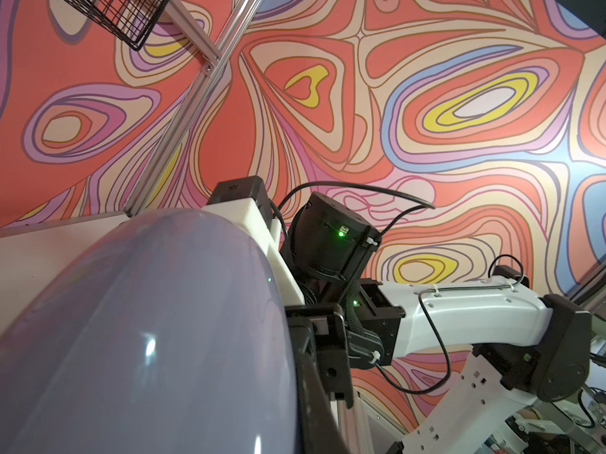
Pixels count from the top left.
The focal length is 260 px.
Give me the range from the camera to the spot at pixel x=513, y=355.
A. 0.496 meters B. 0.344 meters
B
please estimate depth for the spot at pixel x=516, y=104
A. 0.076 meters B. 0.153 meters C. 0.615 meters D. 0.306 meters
C
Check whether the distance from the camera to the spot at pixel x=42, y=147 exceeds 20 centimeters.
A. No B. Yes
B
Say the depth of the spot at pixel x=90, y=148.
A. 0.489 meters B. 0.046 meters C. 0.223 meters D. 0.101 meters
A
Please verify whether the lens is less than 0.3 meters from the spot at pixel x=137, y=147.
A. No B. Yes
A
